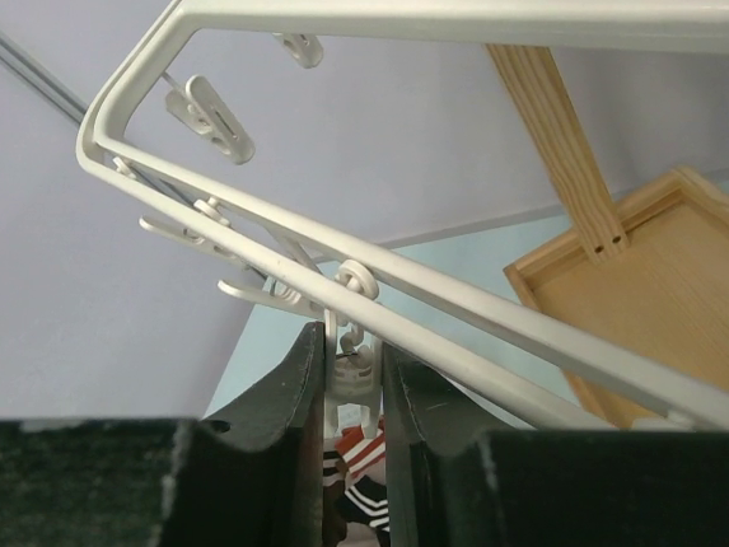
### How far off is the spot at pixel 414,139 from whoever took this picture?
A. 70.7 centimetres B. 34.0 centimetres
A.

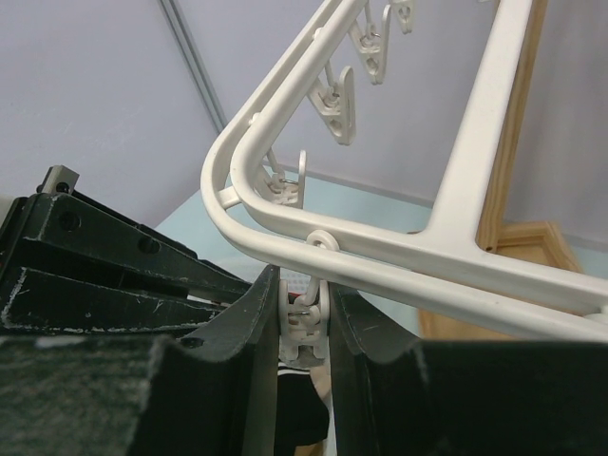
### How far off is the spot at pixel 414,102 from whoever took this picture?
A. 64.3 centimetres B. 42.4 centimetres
A.

